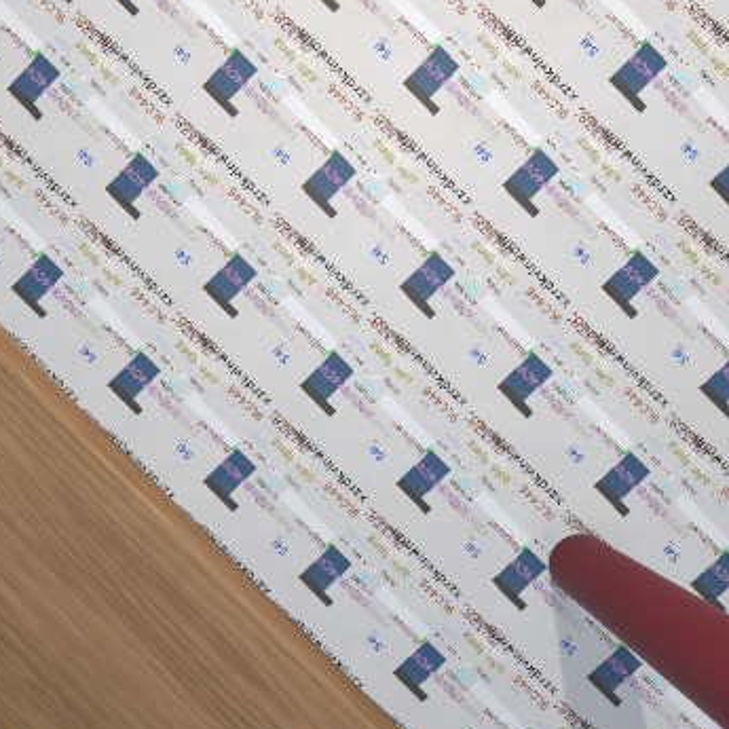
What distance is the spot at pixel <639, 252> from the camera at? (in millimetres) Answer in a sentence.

The spot at pixel <639, 252> lies at roughly 1158 mm from the camera.

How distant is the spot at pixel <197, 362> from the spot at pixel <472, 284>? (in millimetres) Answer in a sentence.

The straight-line distance between the spot at pixel <472, 284> and the spot at pixel <197, 362> is 410 mm.

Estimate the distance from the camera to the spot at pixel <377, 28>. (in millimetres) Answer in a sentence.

The camera is separated from the spot at pixel <377, 28> by 1139 mm.

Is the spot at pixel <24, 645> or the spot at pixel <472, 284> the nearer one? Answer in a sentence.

When the spot at pixel <24, 645> and the spot at pixel <472, 284> are compared by distance to the camera, the closer is the spot at pixel <24, 645>.

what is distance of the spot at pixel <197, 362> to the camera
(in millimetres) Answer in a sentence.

The distance from the camera to the spot at pixel <197, 362> is 1114 mm.

